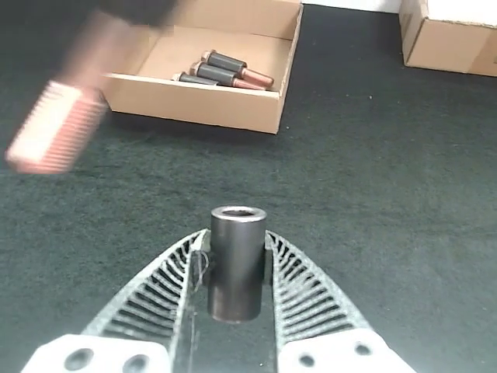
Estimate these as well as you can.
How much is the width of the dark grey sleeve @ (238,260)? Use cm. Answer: 2.0 centimetres.
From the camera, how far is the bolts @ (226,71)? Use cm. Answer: 33.7 centimetres.
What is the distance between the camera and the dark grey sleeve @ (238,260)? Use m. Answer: 0.120 metres.
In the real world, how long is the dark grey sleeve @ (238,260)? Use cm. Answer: 4.2 centimetres.
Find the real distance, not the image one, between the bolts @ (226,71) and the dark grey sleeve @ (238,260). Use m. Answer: 0.257 metres.
